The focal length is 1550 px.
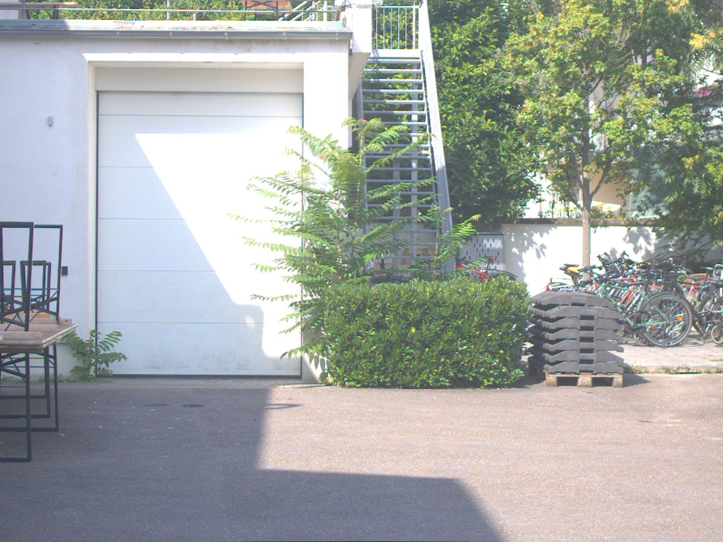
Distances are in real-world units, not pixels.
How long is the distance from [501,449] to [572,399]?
3.97 m

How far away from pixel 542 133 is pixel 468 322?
13.6 m

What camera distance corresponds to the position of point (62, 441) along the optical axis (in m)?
11.3

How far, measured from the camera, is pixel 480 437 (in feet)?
39.6

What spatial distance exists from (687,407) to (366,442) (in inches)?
177

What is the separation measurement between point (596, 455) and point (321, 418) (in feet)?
9.38

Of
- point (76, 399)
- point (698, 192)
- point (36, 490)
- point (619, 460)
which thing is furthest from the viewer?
point (698, 192)

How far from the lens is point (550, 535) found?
7957 millimetres

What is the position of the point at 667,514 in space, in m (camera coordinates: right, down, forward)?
(1.71, 1.35, 8.66)

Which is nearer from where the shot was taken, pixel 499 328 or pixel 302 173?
pixel 499 328

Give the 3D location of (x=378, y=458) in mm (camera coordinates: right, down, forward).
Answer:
(120, 1295, 10784)

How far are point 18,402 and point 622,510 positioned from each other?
6944 mm

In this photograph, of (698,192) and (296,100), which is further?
(698,192)

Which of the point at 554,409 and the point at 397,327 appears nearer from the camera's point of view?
the point at 554,409

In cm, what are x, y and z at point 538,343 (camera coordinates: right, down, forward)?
(187, 77, 1635)

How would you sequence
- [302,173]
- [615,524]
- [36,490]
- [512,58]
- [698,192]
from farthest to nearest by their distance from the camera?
[512,58]
[698,192]
[302,173]
[36,490]
[615,524]

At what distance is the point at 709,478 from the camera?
10117mm

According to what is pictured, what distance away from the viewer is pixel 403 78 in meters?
28.7

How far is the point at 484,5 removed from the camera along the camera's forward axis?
95.8ft

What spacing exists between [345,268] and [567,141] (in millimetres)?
8159

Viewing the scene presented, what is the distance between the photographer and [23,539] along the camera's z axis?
297 inches

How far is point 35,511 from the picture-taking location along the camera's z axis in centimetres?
833

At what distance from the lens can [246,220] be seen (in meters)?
18.4
